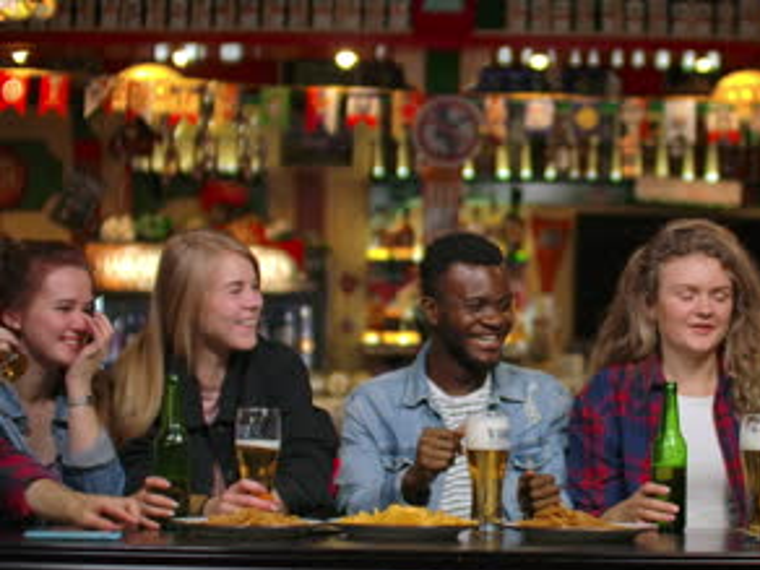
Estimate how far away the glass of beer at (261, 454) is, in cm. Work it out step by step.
Endpoints: (268, 407), (268, 493)
Physical size ≈ 14.9 cm
Size in pixels = 493 − 407 = 86 px
Focal length ≈ 1660 px
Depth = focal length × physical size / size in pixels = 1660 × 14.9 / 86 = 287.6 cm
